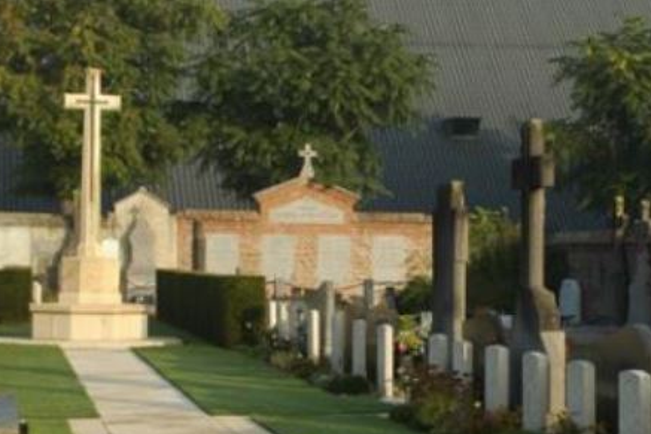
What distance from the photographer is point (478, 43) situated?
57.5 metres

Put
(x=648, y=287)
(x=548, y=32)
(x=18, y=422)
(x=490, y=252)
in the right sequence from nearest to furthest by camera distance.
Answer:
(x=18, y=422) → (x=648, y=287) → (x=490, y=252) → (x=548, y=32)

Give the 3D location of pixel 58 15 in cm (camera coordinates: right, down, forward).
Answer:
(-644, -487, 4556)

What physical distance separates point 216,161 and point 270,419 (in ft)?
99.0

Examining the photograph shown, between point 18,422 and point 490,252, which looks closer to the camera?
point 18,422

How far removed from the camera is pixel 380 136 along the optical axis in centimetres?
5399

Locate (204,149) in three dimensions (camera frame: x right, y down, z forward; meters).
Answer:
(-3.05, -1.70, 47.36)

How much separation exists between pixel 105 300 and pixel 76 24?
45.2ft

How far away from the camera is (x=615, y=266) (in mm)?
33086

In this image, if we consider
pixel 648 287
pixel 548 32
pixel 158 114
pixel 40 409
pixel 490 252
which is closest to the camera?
pixel 40 409

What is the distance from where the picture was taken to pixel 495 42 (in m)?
57.7

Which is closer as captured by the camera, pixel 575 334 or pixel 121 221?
pixel 575 334

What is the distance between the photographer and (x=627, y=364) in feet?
45.7

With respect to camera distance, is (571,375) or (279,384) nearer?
(571,375)

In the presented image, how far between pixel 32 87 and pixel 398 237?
31.9ft

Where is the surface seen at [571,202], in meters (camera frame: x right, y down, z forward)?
(6.85, -0.42, 51.42)

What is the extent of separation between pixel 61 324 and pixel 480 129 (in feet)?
80.1

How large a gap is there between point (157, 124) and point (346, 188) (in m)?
4.99

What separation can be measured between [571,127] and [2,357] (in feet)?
61.2

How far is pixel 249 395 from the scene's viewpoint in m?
21.4

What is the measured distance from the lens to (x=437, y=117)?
54.7 m

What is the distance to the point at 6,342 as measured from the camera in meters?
31.6

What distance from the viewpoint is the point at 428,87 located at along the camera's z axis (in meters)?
49.4
